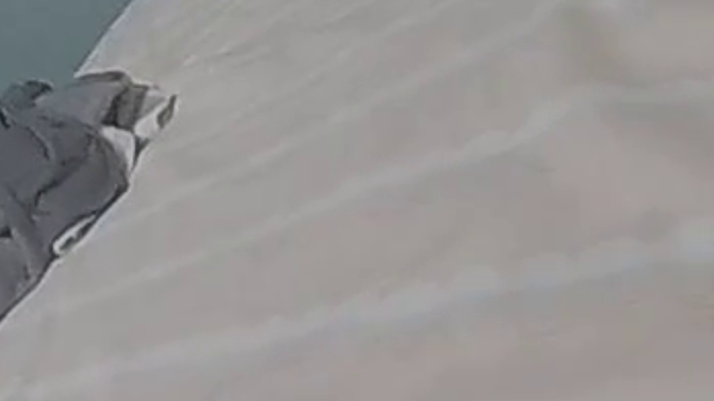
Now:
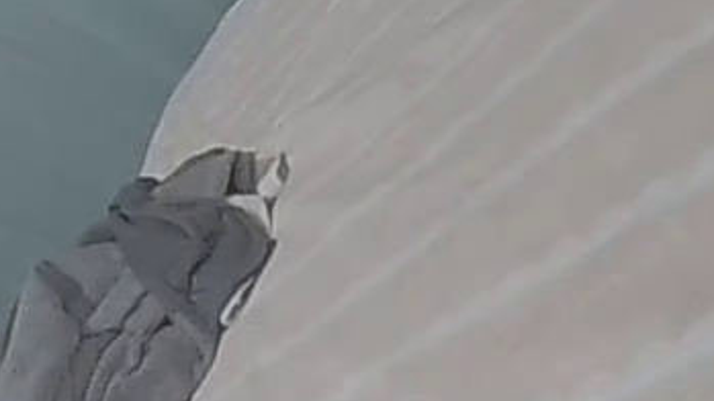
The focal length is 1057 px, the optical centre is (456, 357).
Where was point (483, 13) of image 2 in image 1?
[360, 32]
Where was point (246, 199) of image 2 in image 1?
[119, 134]
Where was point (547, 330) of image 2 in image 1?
out of view
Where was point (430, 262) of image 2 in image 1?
[194, 279]
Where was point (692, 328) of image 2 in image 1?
out of view
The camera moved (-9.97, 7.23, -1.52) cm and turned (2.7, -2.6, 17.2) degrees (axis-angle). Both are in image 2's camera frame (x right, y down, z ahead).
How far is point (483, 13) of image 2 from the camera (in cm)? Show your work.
In image 1: (360, 32)
Lens distortion: too large to triangulate
Estimated depth ≈ 65.7 cm
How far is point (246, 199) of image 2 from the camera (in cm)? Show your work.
In image 1: (119, 134)
Lens distortion: too large to triangulate
Estimated depth ≈ 87.9 cm
